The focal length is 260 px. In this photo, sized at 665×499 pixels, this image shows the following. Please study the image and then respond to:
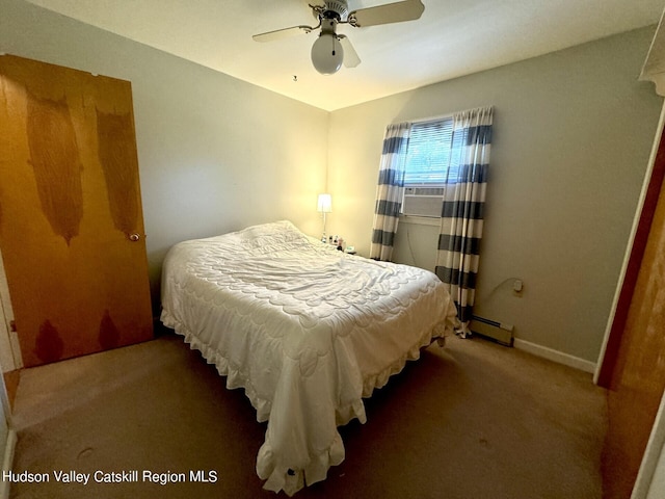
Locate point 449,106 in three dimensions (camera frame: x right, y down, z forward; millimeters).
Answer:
(1230, -1503, 2736)

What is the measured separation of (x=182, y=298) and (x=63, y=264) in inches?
34.7

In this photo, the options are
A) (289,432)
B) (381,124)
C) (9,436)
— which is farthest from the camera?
(381,124)

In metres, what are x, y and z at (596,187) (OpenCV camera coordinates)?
(2.06, -0.48, 2.03)

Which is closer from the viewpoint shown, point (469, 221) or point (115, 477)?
point (115, 477)

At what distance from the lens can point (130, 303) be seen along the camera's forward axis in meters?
2.22

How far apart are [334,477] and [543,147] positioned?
9.35 ft

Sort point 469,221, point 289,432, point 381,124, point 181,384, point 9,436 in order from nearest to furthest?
point 289,432 < point 9,436 < point 181,384 < point 469,221 < point 381,124

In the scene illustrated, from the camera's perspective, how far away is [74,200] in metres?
1.90

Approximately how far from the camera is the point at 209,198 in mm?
2834

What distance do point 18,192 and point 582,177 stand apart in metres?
4.11

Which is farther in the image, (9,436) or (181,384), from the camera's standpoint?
(181,384)

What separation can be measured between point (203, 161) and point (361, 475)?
292 cm

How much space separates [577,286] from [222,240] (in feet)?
10.5

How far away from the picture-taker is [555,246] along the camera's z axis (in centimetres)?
224

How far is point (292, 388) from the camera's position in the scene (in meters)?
1.09

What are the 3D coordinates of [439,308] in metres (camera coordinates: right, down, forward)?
(0.83, 0.46, 2.02)

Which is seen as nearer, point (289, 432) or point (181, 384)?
point (289, 432)

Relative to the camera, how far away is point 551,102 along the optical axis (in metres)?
2.17

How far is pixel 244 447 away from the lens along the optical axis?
138 cm

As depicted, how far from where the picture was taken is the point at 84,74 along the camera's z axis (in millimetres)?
1852

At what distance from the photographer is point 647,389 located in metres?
1.00

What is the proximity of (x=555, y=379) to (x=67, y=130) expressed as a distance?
4.05 m
